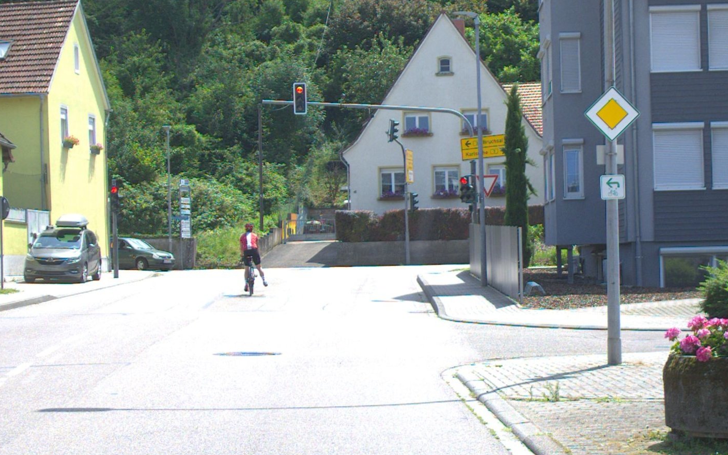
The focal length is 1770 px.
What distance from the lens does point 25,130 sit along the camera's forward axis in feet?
194

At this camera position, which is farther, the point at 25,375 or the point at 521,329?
the point at 521,329

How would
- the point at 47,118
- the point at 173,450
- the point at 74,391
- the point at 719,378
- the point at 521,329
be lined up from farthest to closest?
the point at 47,118, the point at 521,329, the point at 74,391, the point at 173,450, the point at 719,378

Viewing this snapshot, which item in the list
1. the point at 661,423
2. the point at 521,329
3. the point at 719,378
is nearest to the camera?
the point at 719,378

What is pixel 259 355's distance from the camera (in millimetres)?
21829

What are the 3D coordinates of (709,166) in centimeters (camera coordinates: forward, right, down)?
(3977, 770, -135)

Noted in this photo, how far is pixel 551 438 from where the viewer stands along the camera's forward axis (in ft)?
41.2

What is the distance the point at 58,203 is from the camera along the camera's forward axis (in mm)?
58970

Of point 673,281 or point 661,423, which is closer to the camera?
point 661,423

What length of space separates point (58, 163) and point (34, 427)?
151 ft

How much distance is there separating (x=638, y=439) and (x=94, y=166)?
169 feet

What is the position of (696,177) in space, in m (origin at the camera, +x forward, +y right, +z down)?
(39.79, 7.43, -1.10)

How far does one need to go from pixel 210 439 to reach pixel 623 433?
9.87 ft

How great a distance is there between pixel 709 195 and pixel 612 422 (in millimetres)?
26904

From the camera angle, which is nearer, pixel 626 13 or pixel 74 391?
pixel 74 391

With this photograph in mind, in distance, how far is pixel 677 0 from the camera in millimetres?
39826

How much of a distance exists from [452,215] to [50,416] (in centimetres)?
6464

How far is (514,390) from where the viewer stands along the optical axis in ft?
53.8

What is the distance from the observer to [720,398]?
1110 cm

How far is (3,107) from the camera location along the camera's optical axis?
59.4 m

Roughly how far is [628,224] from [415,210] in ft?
120

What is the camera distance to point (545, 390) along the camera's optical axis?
16110 millimetres

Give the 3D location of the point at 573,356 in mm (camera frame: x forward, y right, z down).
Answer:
(21425, 2534, 1545)
